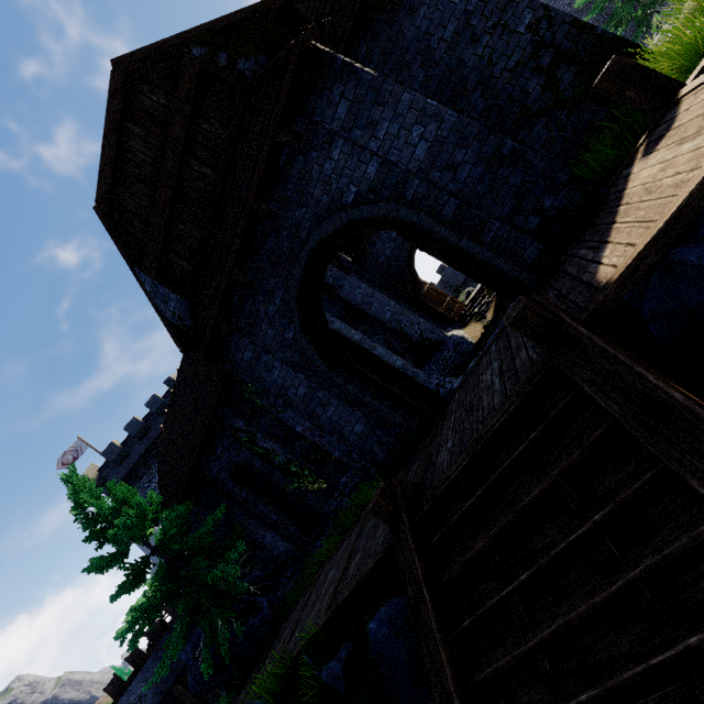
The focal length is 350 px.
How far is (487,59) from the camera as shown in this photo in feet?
24.1

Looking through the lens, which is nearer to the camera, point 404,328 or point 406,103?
point 406,103

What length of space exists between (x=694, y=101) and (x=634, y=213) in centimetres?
164

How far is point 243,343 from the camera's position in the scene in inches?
311

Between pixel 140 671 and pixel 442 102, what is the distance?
132 feet

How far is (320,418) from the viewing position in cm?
784

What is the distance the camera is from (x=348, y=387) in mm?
7113

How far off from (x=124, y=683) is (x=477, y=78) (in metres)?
42.5

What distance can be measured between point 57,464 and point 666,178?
41.9 metres

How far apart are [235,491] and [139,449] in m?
21.9

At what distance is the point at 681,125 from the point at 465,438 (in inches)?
166

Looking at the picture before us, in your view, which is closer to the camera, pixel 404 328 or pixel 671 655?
pixel 671 655

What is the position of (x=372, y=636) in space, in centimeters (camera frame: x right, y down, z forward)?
(24, 330, 409)

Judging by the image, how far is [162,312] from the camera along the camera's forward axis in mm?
8422

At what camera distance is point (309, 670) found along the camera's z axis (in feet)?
17.4

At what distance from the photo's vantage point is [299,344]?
7484 millimetres

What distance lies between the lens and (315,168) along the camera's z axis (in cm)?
625

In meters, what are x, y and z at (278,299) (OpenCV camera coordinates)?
(-1.52, -1.09, 7.31)

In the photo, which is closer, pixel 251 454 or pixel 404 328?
pixel 251 454

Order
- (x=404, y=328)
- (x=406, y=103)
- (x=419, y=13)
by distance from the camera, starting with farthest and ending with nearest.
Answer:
(x=404, y=328), (x=419, y=13), (x=406, y=103)

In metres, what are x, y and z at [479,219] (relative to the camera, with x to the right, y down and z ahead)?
(2.04, -2.13, 5.65)

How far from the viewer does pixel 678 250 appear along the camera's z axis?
3322mm

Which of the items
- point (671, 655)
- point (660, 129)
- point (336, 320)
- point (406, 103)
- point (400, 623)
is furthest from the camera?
point (336, 320)
